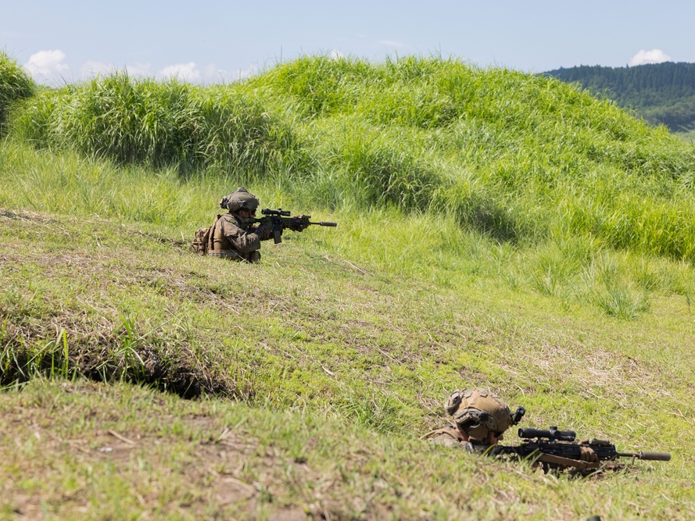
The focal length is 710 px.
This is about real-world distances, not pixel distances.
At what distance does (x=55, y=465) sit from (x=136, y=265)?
3512mm

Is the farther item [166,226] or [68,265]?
[166,226]

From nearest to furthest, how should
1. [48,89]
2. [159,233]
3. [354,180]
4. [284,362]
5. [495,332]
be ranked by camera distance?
[284,362], [495,332], [159,233], [354,180], [48,89]

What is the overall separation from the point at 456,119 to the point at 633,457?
13564mm

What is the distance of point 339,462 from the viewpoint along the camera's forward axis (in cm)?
292

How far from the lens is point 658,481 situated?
4.09 metres

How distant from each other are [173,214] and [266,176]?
328cm

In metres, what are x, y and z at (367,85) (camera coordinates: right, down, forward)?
(0.51, -4.57, 18.43)

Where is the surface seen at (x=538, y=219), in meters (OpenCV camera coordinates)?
(3.41, -0.73, 12.61)

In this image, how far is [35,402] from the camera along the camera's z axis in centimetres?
321

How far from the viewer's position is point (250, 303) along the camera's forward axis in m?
5.69

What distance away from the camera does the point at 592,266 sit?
10.3 metres

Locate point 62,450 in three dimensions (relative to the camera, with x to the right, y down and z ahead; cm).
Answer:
(-108, 72, 269)

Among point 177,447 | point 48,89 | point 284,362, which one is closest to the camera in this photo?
point 177,447

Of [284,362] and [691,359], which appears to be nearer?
[284,362]

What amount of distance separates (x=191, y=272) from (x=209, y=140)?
23.9 ft

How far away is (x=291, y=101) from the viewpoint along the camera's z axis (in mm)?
16477

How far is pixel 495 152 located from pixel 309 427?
1281cm

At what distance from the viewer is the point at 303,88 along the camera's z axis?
17.8 m

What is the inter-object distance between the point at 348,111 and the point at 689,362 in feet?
37.7

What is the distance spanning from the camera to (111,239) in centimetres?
733

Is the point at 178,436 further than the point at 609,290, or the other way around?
the point at 609,290

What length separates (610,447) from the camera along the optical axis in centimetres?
414
